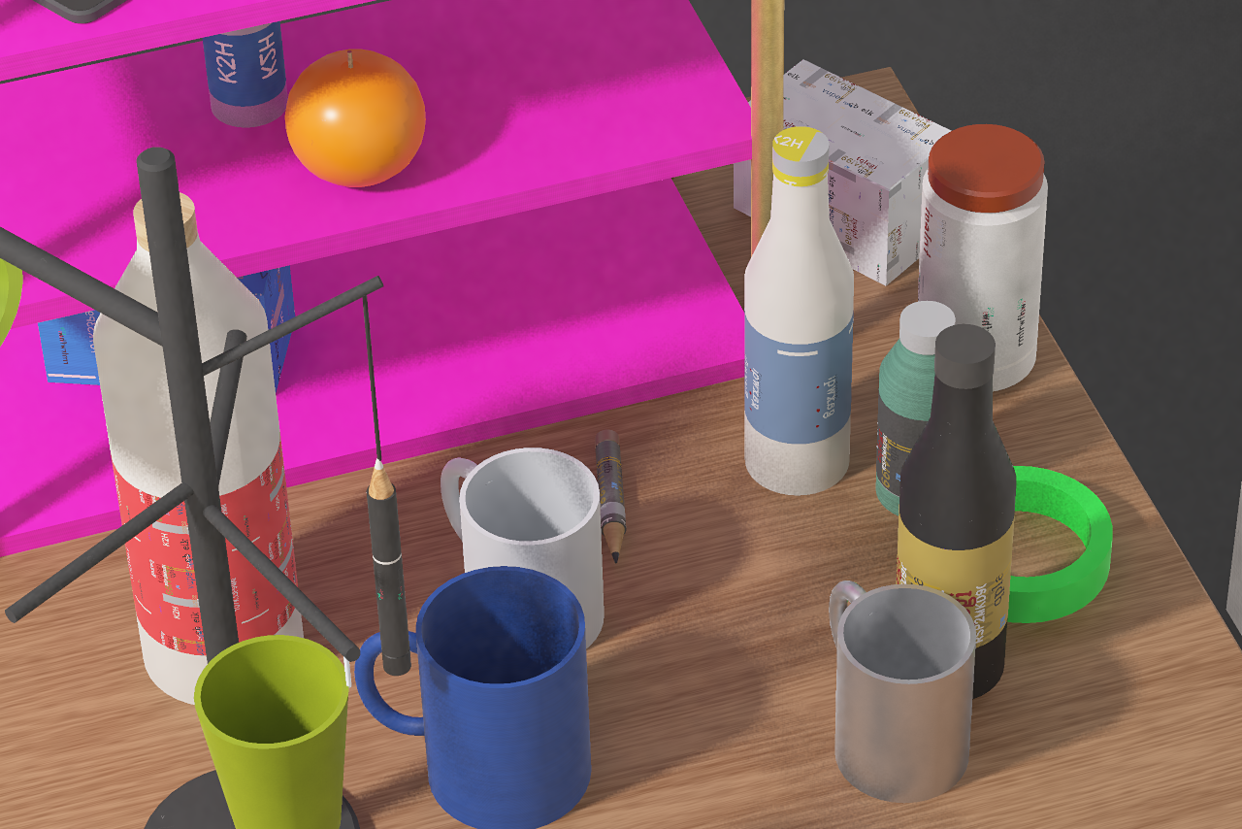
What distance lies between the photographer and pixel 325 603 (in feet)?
6.880

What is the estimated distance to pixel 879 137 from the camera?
2.267 metres

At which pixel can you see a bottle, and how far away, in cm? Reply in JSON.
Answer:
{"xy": [962, 498], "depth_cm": 193.3}

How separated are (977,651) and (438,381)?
1.263ft

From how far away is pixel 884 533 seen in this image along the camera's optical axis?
6.979ft

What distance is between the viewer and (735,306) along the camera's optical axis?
88.59 inches

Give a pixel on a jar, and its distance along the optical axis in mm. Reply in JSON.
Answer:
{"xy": [987, 239], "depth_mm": 2123}

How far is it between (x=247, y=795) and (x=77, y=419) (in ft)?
1.802

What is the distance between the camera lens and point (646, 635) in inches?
81.63

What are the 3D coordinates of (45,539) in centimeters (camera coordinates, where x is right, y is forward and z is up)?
(-32.4, 213.2, -7.0)

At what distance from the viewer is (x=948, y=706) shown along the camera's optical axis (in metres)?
1.939

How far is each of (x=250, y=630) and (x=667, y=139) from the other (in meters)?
0.361

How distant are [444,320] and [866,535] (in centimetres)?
29.7

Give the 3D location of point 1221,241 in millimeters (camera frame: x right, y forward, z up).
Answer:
(513, 3243, 148)

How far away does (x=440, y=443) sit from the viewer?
218.1 cm

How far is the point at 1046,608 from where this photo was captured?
2.067 meters

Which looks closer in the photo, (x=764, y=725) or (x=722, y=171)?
(x=764, y=725)

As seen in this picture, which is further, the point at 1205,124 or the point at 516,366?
the point at 1205,124

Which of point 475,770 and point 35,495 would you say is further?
point 35,495
